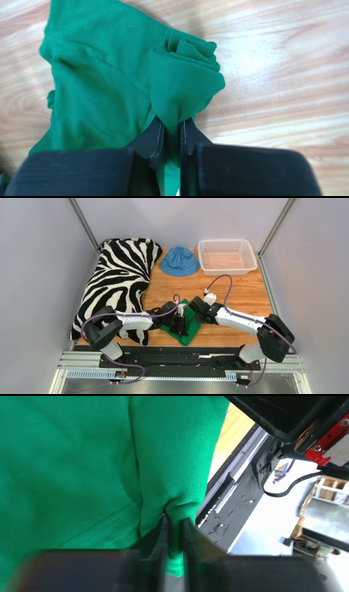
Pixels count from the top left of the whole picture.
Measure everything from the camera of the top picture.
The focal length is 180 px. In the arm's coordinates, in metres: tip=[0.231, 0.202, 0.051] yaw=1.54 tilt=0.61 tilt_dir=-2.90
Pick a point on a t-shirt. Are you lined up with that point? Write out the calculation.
T-shirt: pixel (99, 81)
Spot straight below the gripper: (178, 103)
Error right in the image ≈ -0.085 m
Error up in the image ≈ 0.022 m
Image right, in the arm's axes = (cos(yaw), sin(yaw)) = (cos(1.54), sin(1.54)) = (0.031, 1.000)
Image up, in the arm's axes = (-sin(yaw), cos(yaw)) = (-1.000, 0.031)
Move = error right · image right + error up · image up = -0.085 · (0.031, 1.000) + 0.022 · (-1.000, 0.031) = (-0.025, -0.084) m
New position = tip + move = (0.231, 0.202) + (-0.025, -0.084) = (0.206, 0.118) m
Distance to move = √((-0.025)² + (-0.084)²) = 0.088 m
Lined up (within 0.02 m)? 0.088 ≥ 0.02, so no
